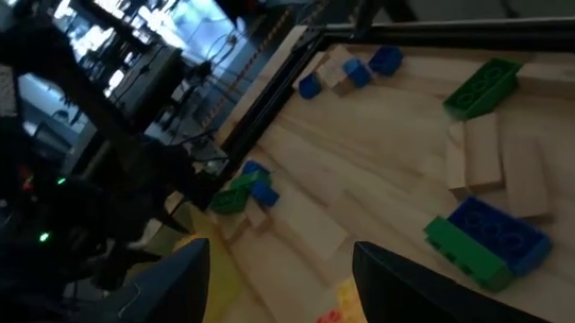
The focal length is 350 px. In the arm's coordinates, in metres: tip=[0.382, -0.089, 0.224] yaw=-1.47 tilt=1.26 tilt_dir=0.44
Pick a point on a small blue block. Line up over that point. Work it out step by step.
Small blue block: pixel (512, 239)
Where the gripper would land: below the image
Offset right in the image ≈ 0.044 m
Offset up in the image ≈ 0.084 m
Image right, in the arm's axes = (cos(yaw), sin(yaw)) = (cos(-1.47), sin(-1.47)) = (0.101, -0.995)
Image up, in the arm's axes = (-sin(yaw), cos(yaw)) = (0.995, 0.101)
Move = offset right × image right + offset up × image up = 0.044 × (0.101, -0.995) + 0.084 × (0.995, 0.101) = (0.088, -0.035) m
New position = tip + move = (0.382, -0.089) + (0.088, -0.035) = (0.470, -0.124) m
Length of the move = √(0.088² + (-0.035)²) = 0.095 m
Lined up already (within 0.02 m)? 0.095 ≥ 0.02, so no
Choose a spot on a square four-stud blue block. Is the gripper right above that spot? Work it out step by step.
Square four-stud blue block: pixel (354, 69)
Where the gripper would land: below the image
Offset right in the image ≈ -0.010 m
Offset up in the image ≈ 0.398 m
Image right, in the arm's axes = (cos(yaw), sin(yaw)) = (cos(-1.47), sin(-1.47)) = (0.101, -0.995)
Image up, in the arm's axes = (-sin(yaw), cos(yaw)) = (0.995, 0.101)
Move = offset right × image right + offset up × image up = -0.010 × (0.101, -0.995) + 0.398 × (0.995, 0.101) = (0.395, 0.050) m
New position = tip + move = (0.382, -0.089) + (0.395, 0.050) = (0.777, -0.039) m
Length of the move = √(0.395² + 0.050²) = 0.398 m
Lined up (within 0.02 m)? 0.398 ≥ 0.02, so no
